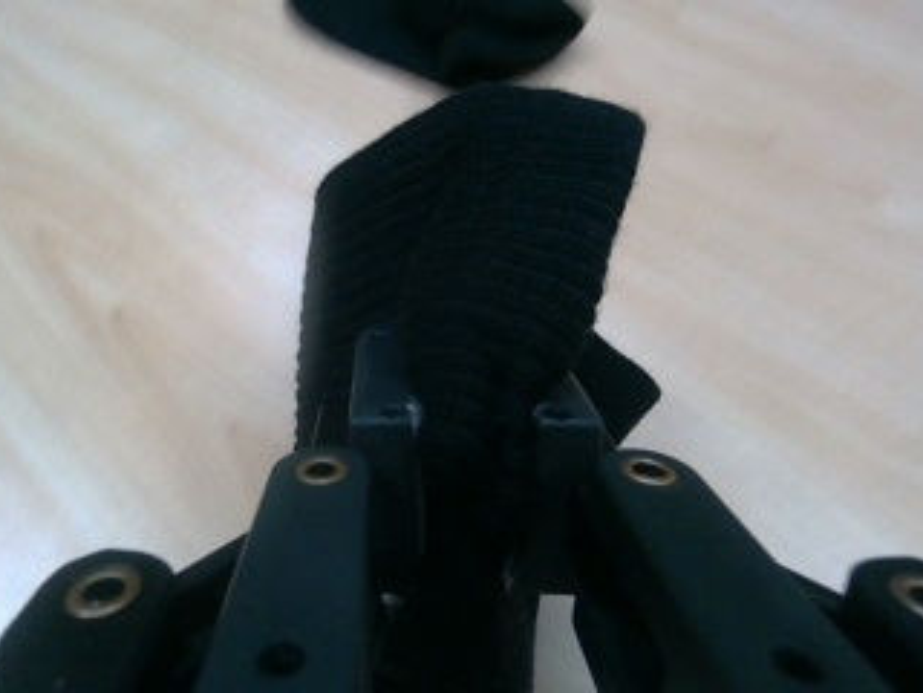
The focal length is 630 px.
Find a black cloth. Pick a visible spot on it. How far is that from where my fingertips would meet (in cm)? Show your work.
Where the fingertips would meet: at (435, 382), depth ~ 11.2 cm
Black cloth: at (465, 41), depth ~ 24.3 cm
Forward = object depth - fingertip depth = 24.3 - 11.2 = 13.1 cm
Right of the fingertips ~ 2.2 cm
Down from the fingertips ~ -12.5 cm
Straight-line distance = sqrt(forward**2 + right**2 + down**2) = sqrt(13.1**2 + 2.2**2 + (-12.5)**2) = 18.2 cm
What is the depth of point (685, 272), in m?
0.212
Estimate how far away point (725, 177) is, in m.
0.237
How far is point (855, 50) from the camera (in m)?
0.282
